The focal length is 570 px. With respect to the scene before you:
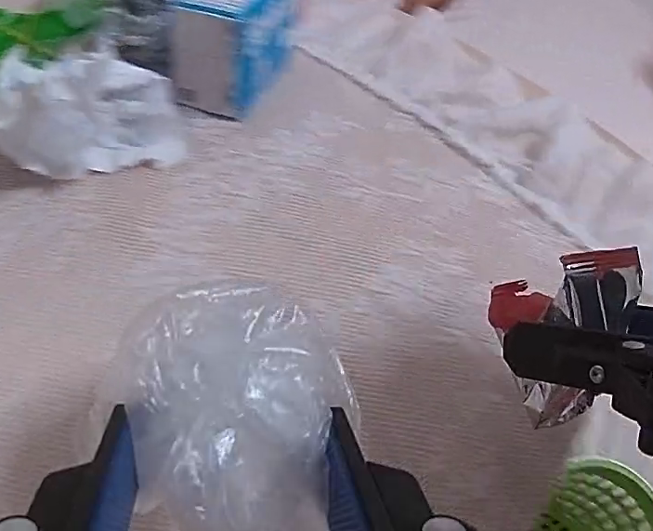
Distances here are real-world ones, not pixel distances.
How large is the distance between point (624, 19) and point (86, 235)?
1655mm

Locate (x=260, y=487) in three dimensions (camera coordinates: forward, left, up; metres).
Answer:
(0.116, 0.013, -0.048)

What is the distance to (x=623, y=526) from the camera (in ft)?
1.883

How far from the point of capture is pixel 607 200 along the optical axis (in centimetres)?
31.7

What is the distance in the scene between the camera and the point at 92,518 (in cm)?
7.6

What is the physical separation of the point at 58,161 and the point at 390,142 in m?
0.177

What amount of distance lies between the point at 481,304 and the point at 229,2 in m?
0.188

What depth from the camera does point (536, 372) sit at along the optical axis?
0.170 metres

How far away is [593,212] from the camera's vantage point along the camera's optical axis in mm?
311

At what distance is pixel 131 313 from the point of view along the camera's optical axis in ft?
0.729

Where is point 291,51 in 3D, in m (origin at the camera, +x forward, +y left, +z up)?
(0.344, 0.019, 0.135)

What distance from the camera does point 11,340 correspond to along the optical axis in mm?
203

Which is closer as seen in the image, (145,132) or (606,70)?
(145,132)

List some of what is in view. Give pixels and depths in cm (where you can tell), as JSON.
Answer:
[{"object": "blue milk carton", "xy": [236, 31], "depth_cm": 25.6}, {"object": "crumpled clear plastic bag", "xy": [230, 419]}, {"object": "green basket", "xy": [607, 514], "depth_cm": 59.1}]

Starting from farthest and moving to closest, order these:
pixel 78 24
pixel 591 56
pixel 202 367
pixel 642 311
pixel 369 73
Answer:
pixel 591 56 → pixel 369 73 → pixel 78 24 → pixel 642 311 → pixel 202 367

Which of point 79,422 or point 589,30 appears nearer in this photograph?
point 79,422

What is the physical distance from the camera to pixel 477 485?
8.21 inches

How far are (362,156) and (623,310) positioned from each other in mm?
167
